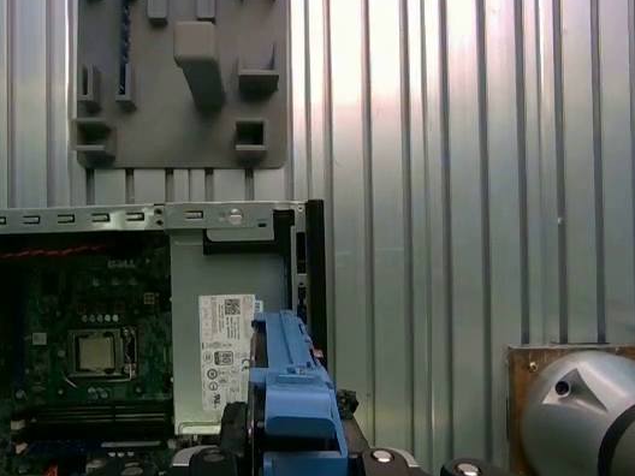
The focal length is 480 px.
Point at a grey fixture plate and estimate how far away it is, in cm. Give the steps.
Position in the image: (148, 124)
Opposite edges: (77, 54), (286, 54)
Size in the image = 286 - 77 = 209 px
Actual size ~ 20.6 cm
Distance = focal length * actual size / size in the image = 480 * 20.6 / 209 = 47.3 cm
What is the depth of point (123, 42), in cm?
45.8
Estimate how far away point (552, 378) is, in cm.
45.0
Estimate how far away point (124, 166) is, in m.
0.466
